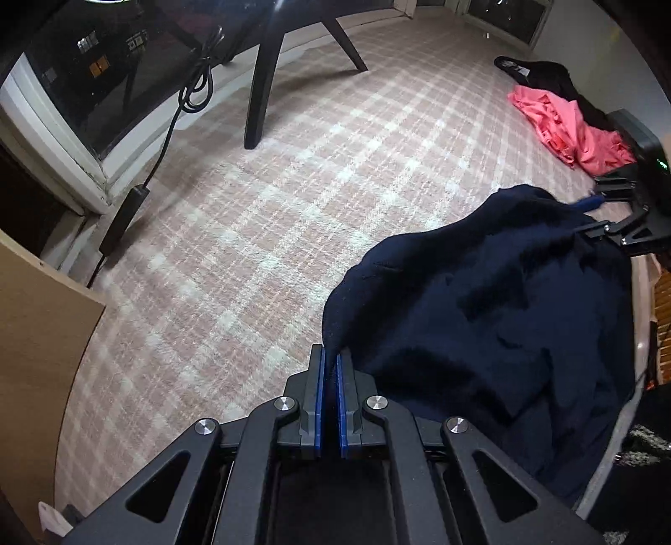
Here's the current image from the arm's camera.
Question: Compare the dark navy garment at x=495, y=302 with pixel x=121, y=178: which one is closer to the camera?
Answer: the dark navy garment at x=495, y=302

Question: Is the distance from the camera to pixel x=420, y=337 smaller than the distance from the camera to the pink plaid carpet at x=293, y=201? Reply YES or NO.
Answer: YES

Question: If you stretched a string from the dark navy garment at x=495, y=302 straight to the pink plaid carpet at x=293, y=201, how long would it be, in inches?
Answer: around 8.3 inches

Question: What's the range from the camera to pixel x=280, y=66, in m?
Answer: around 0.359 meters

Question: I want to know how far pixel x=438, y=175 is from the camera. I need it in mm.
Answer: around 269 millimeters

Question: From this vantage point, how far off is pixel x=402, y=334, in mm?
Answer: around 138 millimeters

